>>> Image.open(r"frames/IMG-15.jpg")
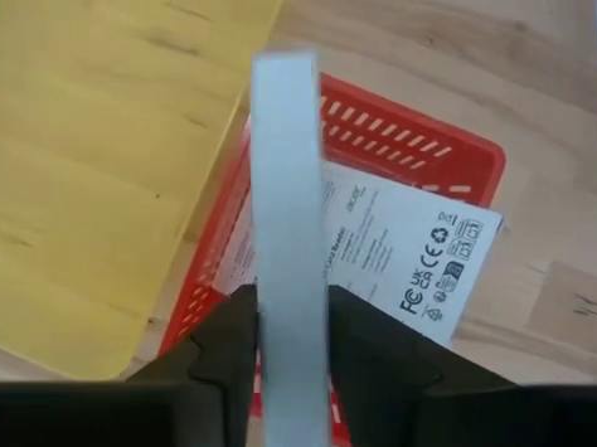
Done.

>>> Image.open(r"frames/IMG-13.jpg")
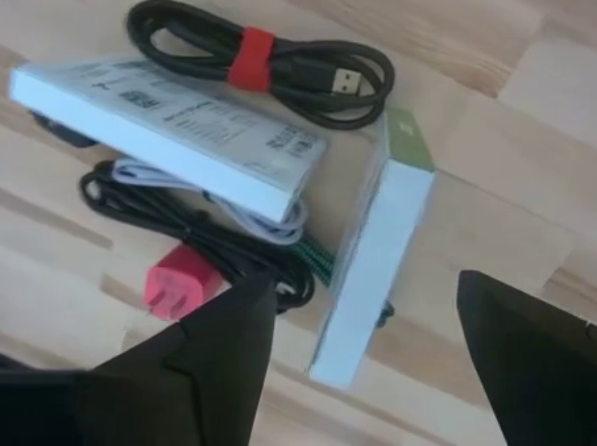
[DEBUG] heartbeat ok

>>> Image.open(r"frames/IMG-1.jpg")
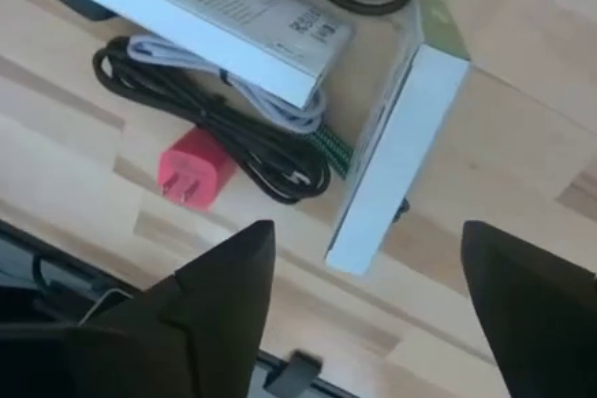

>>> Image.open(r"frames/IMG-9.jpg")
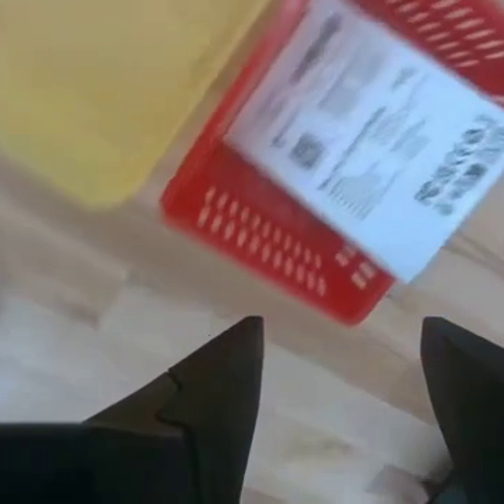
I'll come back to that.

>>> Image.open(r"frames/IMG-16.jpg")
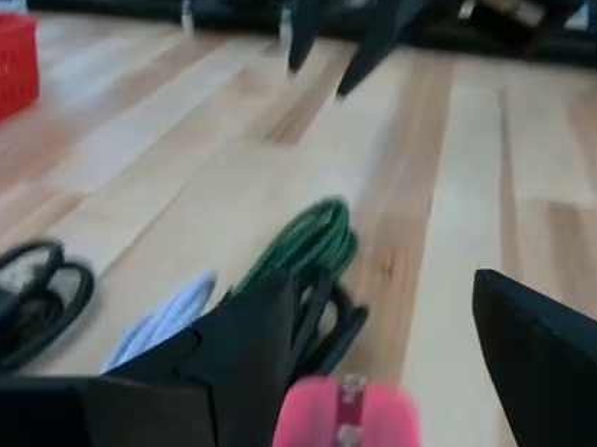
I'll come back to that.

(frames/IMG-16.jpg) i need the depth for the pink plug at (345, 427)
108 millimeters
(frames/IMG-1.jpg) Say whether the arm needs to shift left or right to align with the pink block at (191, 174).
left
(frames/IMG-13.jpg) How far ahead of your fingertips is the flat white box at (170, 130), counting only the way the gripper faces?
69 millimeters
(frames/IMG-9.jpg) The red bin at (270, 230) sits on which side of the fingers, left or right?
left
